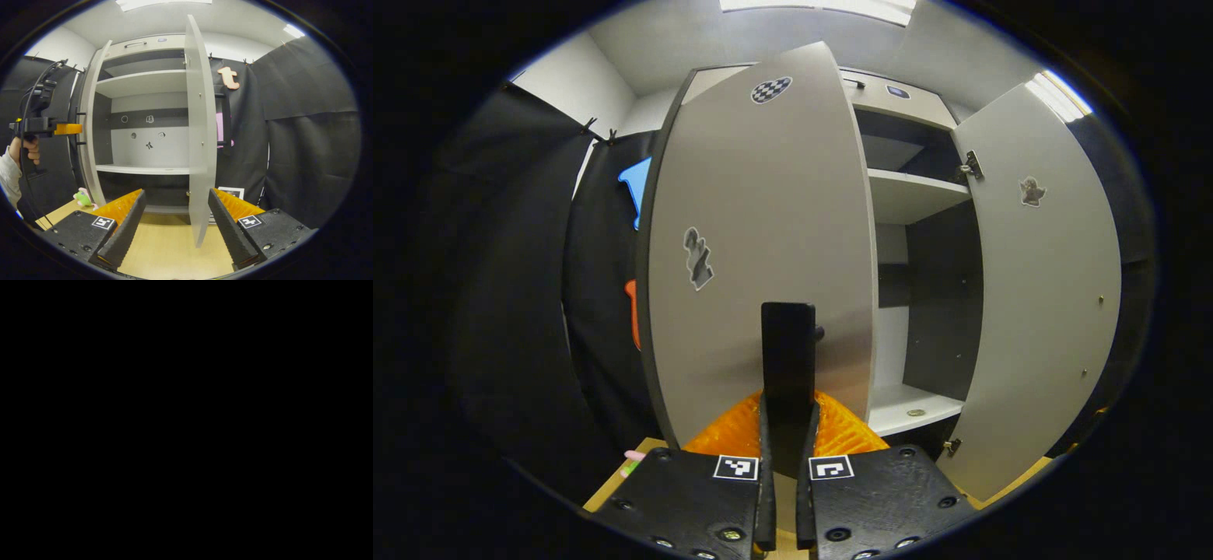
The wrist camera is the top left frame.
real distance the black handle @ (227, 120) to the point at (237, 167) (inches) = 36
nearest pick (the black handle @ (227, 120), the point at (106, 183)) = black handle @ (227, 120)
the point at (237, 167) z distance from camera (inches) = 40
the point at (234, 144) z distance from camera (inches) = 39
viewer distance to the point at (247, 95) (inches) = 39
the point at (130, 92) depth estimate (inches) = 24
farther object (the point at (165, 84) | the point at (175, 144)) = point at (175, 144)
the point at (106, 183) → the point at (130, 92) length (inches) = 25
